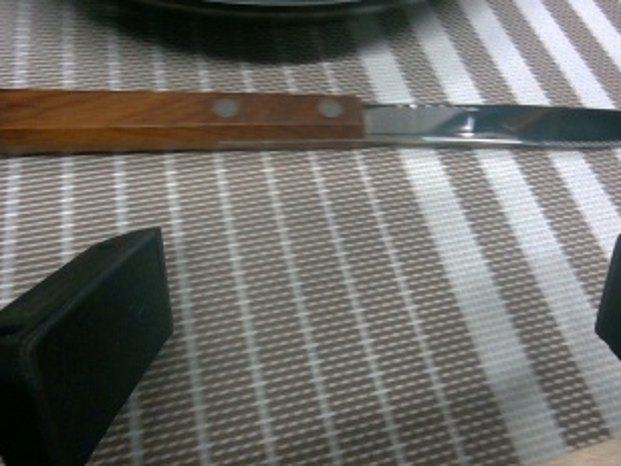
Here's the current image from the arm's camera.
Q: distance between the striped placemat at 339,323 and the wooden-handled knife at 319,118?
Approx. 0.055 m

The wooden-handled knife at 319,118 is how far from the camera?
Approx. 0.119 m

Does the striped placemat at 339,323 sit beyond the 0.053 m mark from the camera? (yes/no)
Yes

Give me the depth of the point at 253,251.
Approx. 0.111 m

Compute the depth of the point at 166,212 in camera coordinates.
Approx. 0.115 m

Which lies at the greater depth: the point at 121,392 or the point at 176,218?
The point at 176,218

Which is the more distant of the point at 53,11 and the point at 299,243?
The point at 53,11

